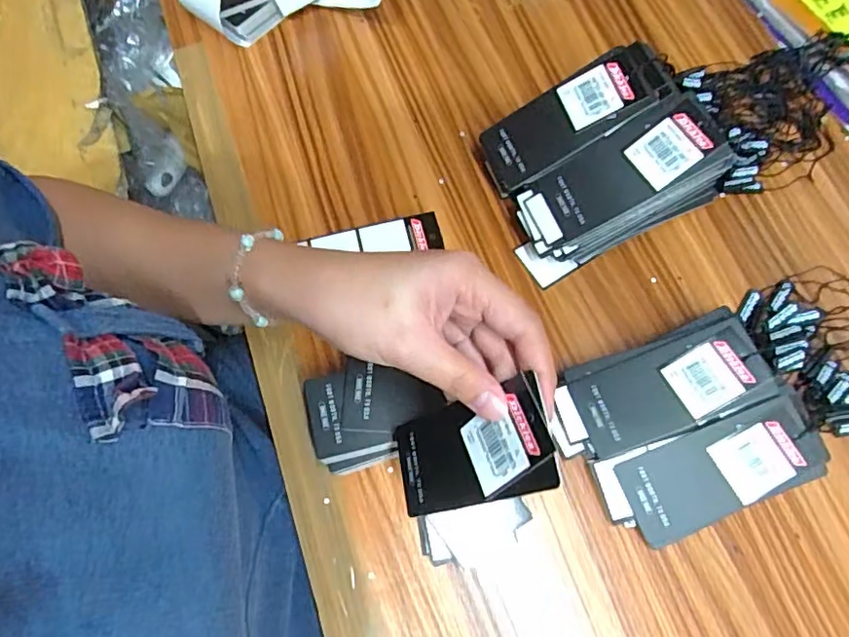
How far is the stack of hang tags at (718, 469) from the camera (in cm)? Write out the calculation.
Edge pixels: (630, 516), (817, 432)
True size ~ 12.0 cm
Apparent size = sqrt((817 - 630)**2 + (516 - 432)**2) = 205 px
Focal length ~ 570 px
Depth = focal length * true size / apparent size = 570 * 12.0 / 205 = 33.4 cm
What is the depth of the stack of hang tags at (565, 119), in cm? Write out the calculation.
Edge pixels: (487, 170), (660, 61)
True size ~ 14.0 cm
Apparent size = sqrt((660 - 487)**2 + (170 - 61)**2) = 204 px
Depth = focal length * true size / apparent size = 570 * 14.0 / 204 = 39.1 cm
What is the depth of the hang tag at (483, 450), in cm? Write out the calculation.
Edge pixels: (398, 459), (548, 427)
True size ~ 7.3 cm
Apparent size = sqrt((548 - 398)**2 + (459 - 427)**2) = 153 px
Depth = focal length * true size / apparent size = 570 * 7.3 / 153 = 27.2 cm
